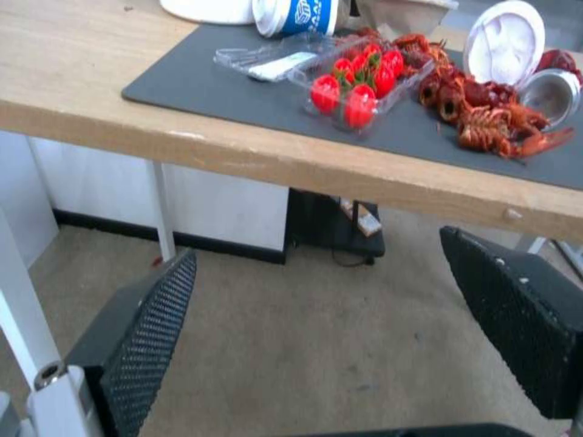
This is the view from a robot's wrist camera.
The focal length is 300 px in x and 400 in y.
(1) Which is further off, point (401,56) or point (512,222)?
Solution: point (401,56)
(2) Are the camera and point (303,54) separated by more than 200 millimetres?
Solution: yes
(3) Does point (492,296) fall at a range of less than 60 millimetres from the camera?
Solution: no
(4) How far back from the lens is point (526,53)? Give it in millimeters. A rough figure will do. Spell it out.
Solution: three hundred fifty-two millimetres
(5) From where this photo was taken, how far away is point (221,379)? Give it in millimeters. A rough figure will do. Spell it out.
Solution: eight hundred fifty-seven millimetres
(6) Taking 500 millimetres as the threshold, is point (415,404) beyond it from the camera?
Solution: yes
